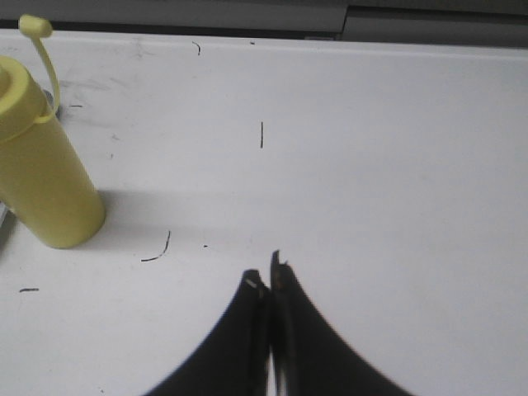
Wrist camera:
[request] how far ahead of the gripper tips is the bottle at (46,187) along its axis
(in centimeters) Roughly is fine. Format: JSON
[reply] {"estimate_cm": 17}
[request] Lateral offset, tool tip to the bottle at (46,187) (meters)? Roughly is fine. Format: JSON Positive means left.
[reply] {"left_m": 0.16}
